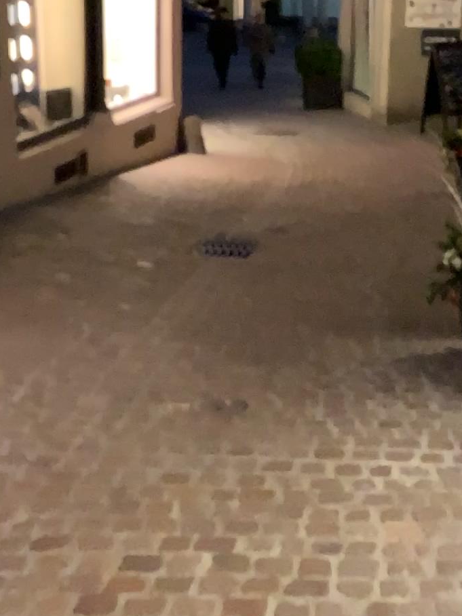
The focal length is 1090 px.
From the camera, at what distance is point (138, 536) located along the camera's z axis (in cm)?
297

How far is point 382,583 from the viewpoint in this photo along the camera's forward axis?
2.66m

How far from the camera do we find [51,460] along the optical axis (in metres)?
3.51

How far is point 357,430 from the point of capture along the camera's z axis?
3710 millimetres

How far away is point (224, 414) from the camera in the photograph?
12.8 feet

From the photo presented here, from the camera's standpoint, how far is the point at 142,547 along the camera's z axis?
2913 mm
